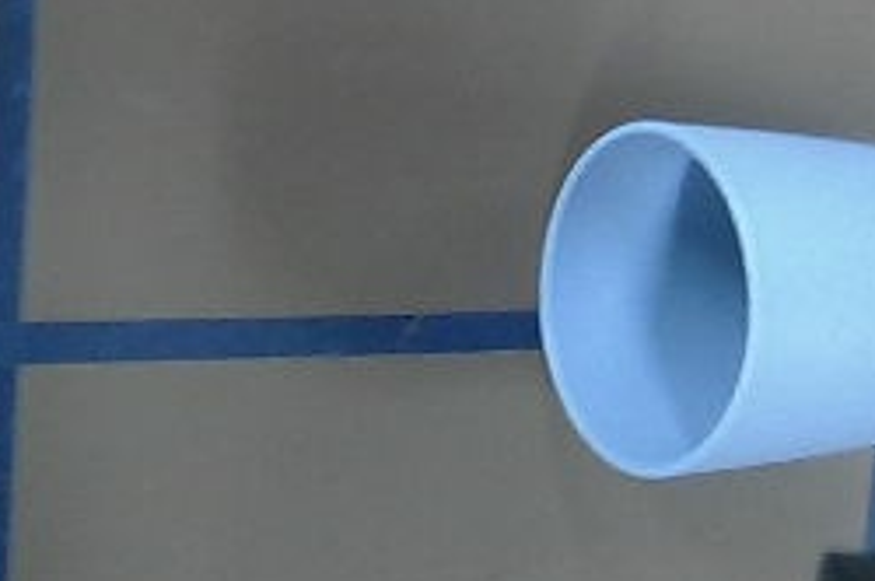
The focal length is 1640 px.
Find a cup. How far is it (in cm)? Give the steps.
Location: (757, 295)
Endpoints: (810, 138), (810, 453)
Size in pixels = 453 − 138 = 315 px
True size ≈ 6.8 cm
Distance from the camera = focal length × true size ÷ size in pixels = 1640 × 6.8 ÷ 315 = 35.4 cm
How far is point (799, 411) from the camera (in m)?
0.340
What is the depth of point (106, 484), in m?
0.381
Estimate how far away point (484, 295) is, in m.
0.401
